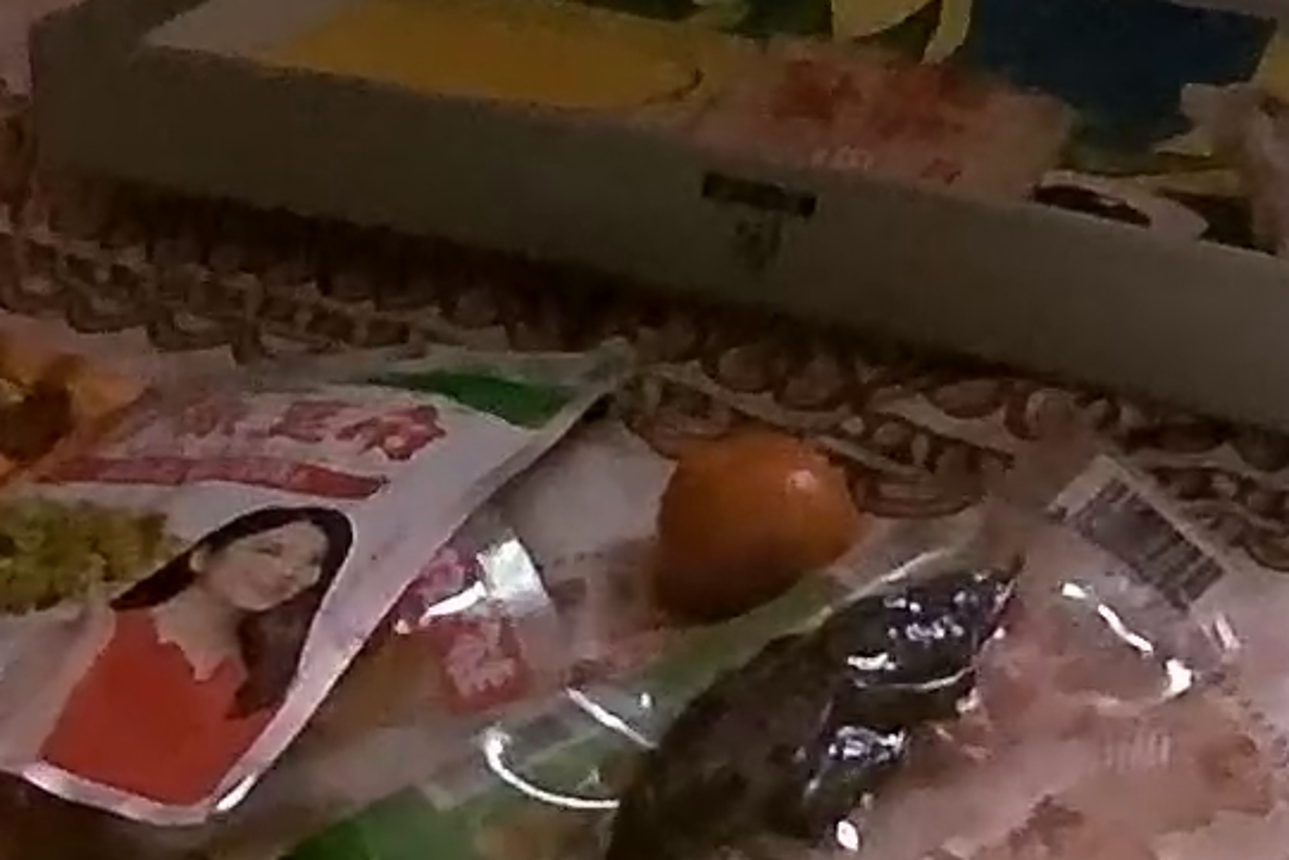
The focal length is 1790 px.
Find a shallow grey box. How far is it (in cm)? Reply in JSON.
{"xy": [156, 84], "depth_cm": 37.7}
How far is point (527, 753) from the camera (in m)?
0.25
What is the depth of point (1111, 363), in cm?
32.8
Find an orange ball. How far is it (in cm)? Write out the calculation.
Pixel: (751, 515)
Opposite edges: (654, 561), (837, 470)
Apparent span = √((837 - 654)² + (561 - 470)²) = 204 px
True span ≈ 3.5 cm
Depth = focal length · true span / apparent span = 1790 · 3.5 / 204 = 30.7 cm
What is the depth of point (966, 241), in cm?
32.6
